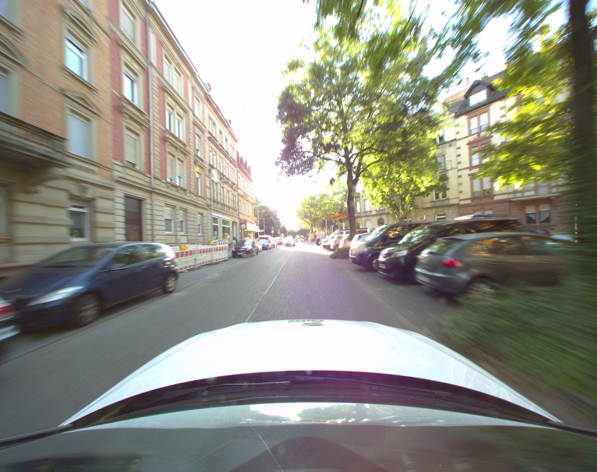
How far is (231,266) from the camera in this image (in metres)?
13.1

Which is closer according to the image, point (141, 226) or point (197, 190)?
point (141, 226)

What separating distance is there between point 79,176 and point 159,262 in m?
6.88

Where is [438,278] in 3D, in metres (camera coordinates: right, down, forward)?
(2.84, 0.91, 4.68)

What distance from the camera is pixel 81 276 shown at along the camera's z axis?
4384 millimetres

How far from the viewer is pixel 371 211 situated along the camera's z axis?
38948 millimetres

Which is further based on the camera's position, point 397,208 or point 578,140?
point 397,208

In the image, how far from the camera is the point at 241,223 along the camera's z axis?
3349 centimetres

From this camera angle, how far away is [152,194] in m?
14.1

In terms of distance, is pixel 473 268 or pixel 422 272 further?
pixel 422 272

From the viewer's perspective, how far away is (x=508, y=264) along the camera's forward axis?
4.32 meters

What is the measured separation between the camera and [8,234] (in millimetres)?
7278

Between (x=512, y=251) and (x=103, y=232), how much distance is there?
15.1 m

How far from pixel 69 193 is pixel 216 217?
15.5 m

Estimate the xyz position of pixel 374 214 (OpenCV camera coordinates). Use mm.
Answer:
(12319, -3394, 38411)

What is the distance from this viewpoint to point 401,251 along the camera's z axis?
22.3 ft

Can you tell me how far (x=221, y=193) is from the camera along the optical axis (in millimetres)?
26375

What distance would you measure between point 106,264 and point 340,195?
2433 inches

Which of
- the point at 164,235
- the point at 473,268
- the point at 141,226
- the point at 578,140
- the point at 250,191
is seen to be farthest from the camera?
the point at 250,191

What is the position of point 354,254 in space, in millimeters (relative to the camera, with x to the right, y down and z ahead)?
(2213, 816, 9535)

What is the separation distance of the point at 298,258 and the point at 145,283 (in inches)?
398

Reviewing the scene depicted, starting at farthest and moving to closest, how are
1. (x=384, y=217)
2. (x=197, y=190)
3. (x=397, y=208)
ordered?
(x=384, y=217), (x=397, y=208), (x=197, y=190)

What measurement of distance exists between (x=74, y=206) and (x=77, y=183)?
0.96 meters
